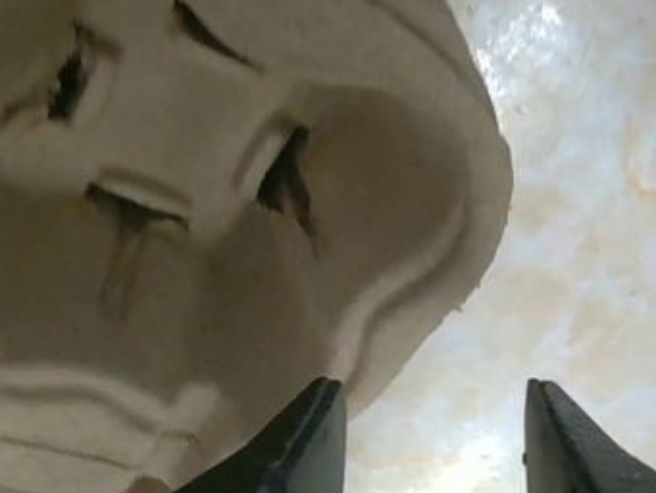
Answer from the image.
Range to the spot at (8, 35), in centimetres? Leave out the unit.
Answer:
13.7
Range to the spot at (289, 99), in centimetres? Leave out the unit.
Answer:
17.1
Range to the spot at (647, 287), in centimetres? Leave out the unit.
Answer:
26.1
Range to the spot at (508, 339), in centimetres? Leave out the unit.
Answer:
26.9
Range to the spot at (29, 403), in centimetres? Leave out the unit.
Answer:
16.3
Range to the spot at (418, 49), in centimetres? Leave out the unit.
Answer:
12.6
